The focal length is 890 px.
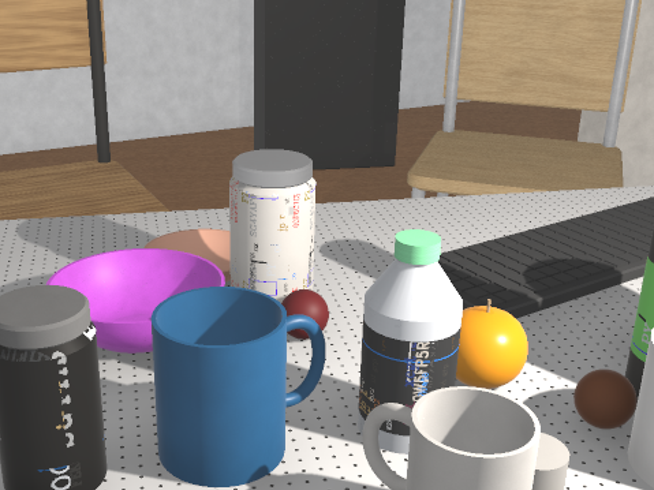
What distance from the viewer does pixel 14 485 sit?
535 mm

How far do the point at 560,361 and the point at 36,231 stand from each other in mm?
574

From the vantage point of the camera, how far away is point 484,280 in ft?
2.767

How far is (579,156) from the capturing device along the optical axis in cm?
205.2

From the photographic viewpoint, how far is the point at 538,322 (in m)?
0.803

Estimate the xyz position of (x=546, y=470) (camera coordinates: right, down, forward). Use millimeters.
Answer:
(131, 135, 535)

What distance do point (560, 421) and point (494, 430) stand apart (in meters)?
0.144

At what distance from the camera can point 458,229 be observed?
3.316 ft

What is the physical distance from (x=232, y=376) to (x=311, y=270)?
0.263 m

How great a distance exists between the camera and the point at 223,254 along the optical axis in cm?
90.5

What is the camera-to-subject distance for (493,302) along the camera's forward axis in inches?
31.50

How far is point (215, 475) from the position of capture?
1.856ft

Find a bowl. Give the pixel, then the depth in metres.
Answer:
[133, 290], 0.799 metres

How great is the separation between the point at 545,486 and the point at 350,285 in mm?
357

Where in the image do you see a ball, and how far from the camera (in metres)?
(605, 399), 0.627 metres

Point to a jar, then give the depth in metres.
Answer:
(272, 221), 0.745 metres

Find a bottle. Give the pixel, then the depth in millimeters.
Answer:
[408, 333], 576 millimeters

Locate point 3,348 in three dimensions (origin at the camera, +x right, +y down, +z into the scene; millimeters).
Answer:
(-187, 60, 502)
